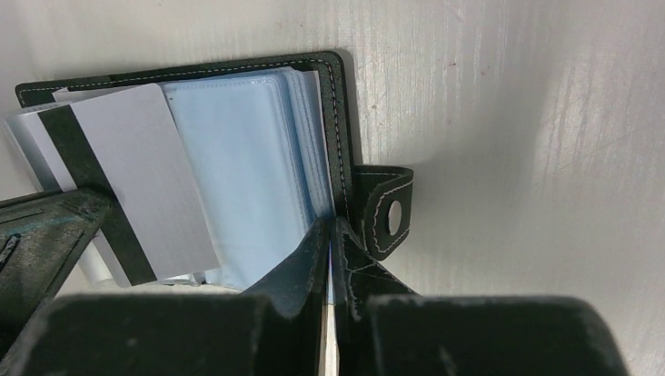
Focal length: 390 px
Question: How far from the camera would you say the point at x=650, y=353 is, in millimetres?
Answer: 129 millimetres

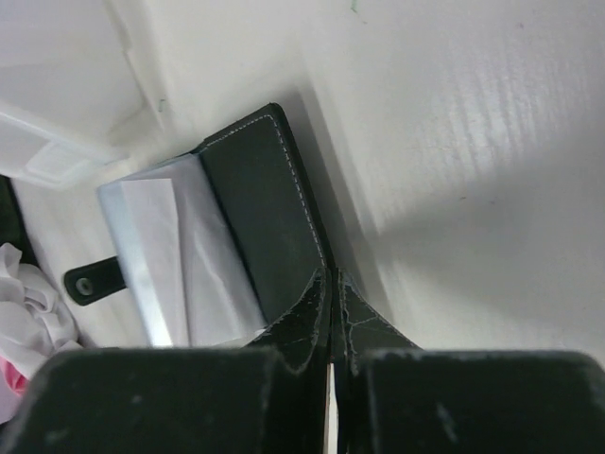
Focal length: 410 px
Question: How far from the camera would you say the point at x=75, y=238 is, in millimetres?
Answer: 428 millimetres

